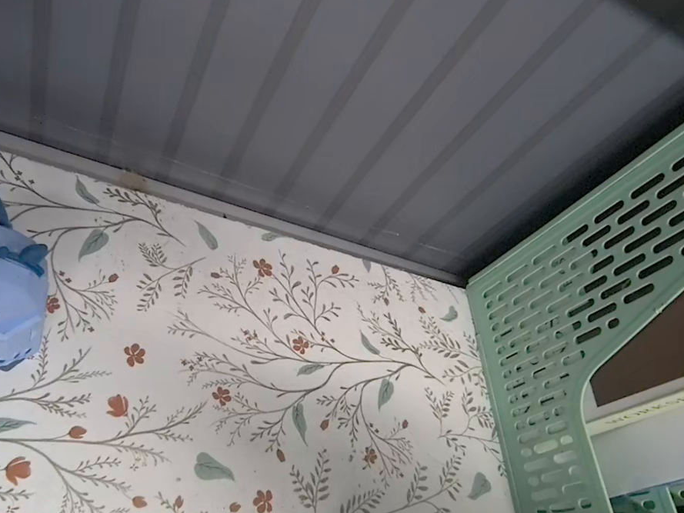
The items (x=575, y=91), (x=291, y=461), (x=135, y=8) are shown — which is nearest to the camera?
(x=135, y=8)

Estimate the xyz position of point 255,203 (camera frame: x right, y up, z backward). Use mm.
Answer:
(-89, 47, -514)

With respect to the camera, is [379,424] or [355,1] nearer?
[355,1]

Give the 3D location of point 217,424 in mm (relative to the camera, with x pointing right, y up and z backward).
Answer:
(-95, -119, -369)

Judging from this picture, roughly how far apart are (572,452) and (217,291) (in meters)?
0.32

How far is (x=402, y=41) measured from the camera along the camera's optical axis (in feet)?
1.29

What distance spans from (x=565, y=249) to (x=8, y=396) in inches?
18.33

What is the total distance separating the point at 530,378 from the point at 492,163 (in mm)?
186

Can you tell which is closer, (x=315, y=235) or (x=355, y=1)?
(x=355, y=1)

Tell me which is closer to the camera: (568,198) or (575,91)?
(575,91)

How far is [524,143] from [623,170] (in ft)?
0.26

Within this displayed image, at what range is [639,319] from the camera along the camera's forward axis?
1.418ft

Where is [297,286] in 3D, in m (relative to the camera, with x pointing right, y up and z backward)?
(-0.044, -0.028, -0.476)

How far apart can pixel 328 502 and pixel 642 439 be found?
0.26 meters

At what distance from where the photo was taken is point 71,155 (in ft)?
1.38

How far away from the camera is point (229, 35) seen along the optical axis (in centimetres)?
37.7

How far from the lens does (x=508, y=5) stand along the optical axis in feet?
1.25

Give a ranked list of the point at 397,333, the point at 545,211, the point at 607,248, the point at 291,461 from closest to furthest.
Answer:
1. the point at 291,461
2. the point at 607,248
3. the point at 397,333
4. the point at 545,211

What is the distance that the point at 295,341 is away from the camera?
17.48 inches

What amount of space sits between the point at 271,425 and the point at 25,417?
179 millimetres

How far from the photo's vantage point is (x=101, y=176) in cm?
42.4

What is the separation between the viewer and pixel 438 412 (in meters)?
0.49

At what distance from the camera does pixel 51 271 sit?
1.177 ft
